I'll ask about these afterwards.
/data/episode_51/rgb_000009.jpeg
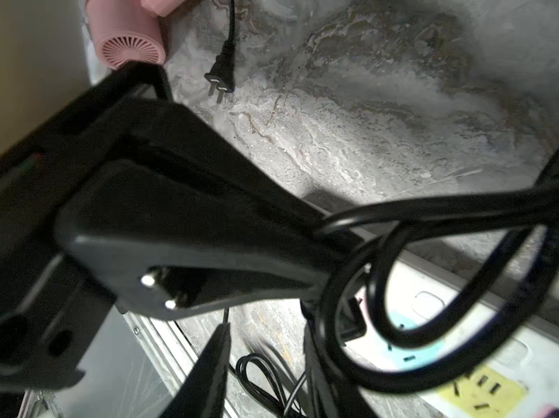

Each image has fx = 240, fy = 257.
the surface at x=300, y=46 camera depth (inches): 8
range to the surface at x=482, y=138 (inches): 6
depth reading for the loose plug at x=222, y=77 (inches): 9
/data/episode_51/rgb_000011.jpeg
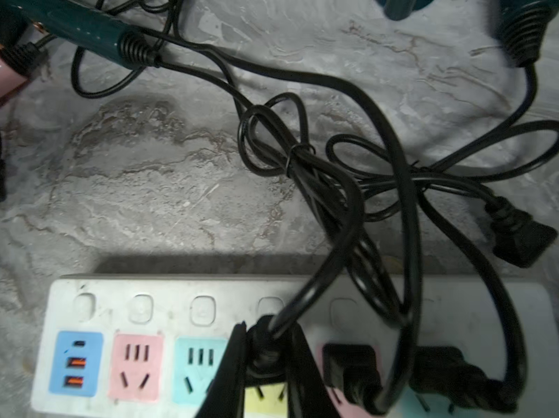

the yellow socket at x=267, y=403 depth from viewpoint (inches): 5
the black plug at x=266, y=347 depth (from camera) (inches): 3
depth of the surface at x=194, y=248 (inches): 7
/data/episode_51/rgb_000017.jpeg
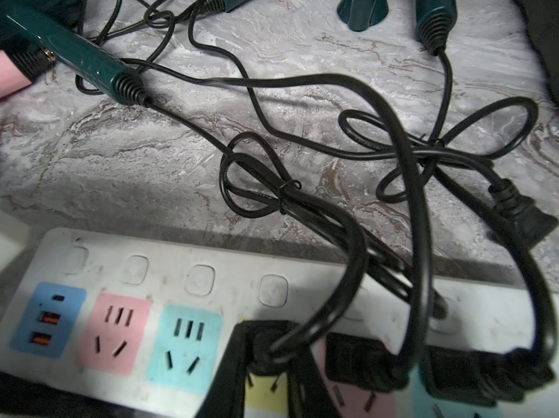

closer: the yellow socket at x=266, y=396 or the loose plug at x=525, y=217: yellow socket
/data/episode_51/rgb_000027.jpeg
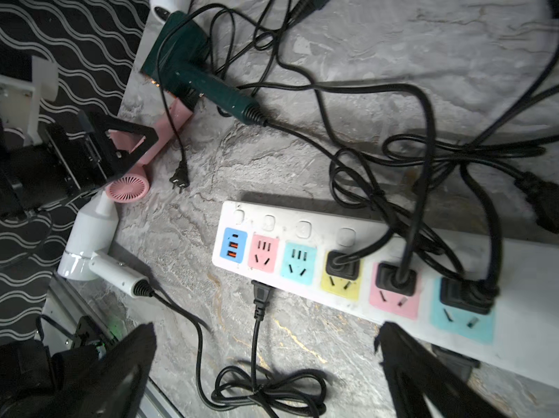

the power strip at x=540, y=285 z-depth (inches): 6
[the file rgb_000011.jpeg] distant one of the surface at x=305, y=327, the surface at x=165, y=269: surface at x=165, y=269
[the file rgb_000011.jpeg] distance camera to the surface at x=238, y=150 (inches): 8
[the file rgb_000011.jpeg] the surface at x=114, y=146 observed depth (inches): 8
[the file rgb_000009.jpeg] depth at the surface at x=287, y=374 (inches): 10
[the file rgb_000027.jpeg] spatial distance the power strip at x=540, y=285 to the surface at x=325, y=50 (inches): 12
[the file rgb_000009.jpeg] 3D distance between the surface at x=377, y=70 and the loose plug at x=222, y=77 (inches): 5
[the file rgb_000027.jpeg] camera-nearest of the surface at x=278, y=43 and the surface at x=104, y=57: surface at x=278, y=43
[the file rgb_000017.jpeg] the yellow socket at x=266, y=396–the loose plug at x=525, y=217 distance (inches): 7
